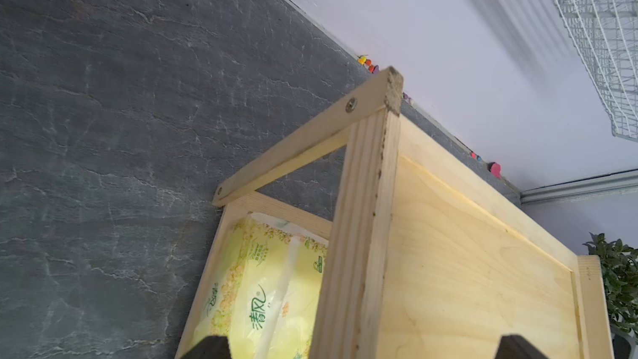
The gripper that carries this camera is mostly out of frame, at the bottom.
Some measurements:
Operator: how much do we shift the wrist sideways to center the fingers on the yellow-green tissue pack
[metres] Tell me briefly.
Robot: For the yellow-green tissue pack: 0.08 m to the left.
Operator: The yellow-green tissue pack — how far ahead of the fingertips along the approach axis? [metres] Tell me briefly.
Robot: 0.10 m forward.
